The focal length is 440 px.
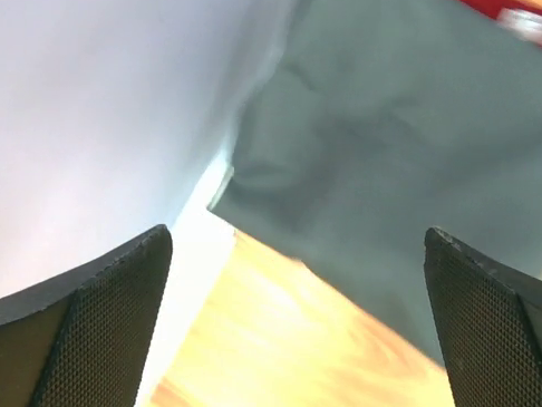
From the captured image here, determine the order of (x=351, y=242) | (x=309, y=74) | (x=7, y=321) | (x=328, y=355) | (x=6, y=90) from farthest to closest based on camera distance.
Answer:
(x=328, y=355)
(x=309, y=74)
(x=351, y=242)
(x=6, y=90)
(x=7, y=321)

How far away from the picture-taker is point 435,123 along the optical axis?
28.4 centimetres

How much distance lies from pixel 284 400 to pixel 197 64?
0.254 meters

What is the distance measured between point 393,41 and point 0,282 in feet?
0.889

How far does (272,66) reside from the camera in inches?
13.82

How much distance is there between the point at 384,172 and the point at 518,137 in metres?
0.087

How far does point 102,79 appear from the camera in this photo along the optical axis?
0.204 m

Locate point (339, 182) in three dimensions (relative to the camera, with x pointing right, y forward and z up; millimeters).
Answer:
(47, 297, 15)

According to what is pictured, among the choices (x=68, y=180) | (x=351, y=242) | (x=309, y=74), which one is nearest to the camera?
(x=68, y=180)

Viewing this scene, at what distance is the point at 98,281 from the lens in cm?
10.1

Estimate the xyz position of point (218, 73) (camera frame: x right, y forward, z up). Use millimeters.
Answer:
(-36, 300, 90)

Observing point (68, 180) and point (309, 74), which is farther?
point (309, 74)

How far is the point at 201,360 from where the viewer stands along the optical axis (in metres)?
0.352

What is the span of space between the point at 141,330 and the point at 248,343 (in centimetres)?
23.2

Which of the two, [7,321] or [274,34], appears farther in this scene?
[274,34]

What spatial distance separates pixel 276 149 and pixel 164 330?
0.172 metres

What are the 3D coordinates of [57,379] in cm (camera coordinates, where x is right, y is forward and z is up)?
(-4.0, 8.4, -3.3)

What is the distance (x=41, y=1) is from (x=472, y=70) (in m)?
0.249

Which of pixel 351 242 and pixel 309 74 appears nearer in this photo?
pixel 351 242

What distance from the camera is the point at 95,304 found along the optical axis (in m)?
0.098

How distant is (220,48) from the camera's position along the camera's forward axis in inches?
11.24

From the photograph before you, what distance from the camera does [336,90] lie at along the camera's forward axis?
0.305 metres

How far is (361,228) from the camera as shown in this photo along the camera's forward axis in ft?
0.941
